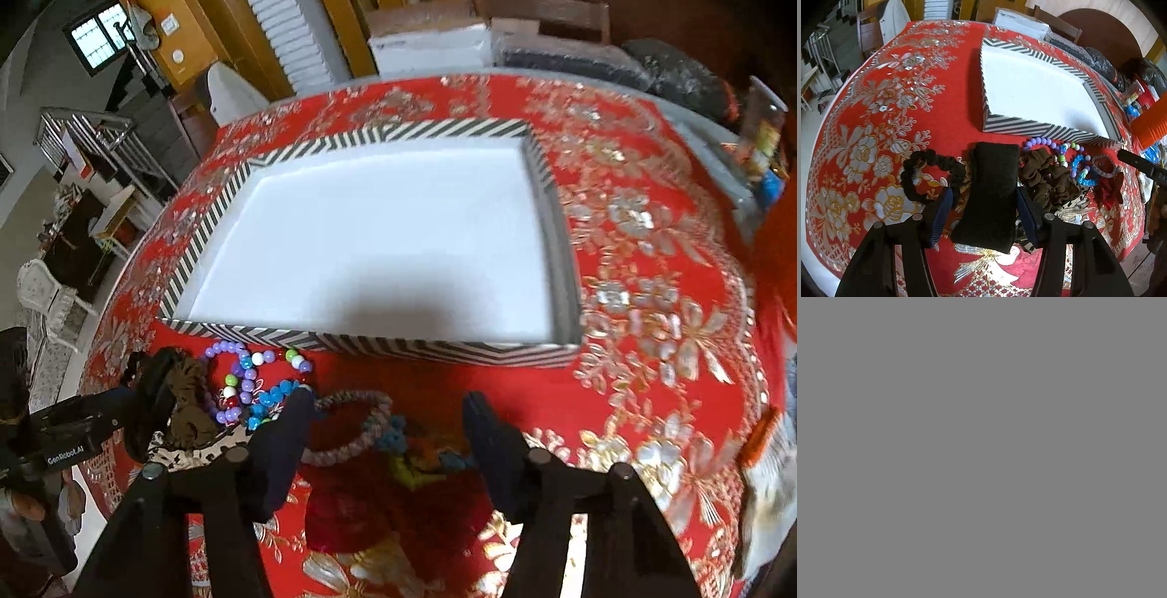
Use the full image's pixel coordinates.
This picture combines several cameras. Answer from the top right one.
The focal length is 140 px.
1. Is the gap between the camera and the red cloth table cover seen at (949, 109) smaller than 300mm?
Yes.
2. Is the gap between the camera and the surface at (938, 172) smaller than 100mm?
No.
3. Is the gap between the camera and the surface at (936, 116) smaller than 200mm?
Yes.
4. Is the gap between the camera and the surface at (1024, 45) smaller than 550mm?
Yes.
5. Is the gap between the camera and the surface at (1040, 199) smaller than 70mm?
No.
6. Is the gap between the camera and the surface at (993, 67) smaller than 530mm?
Yes.
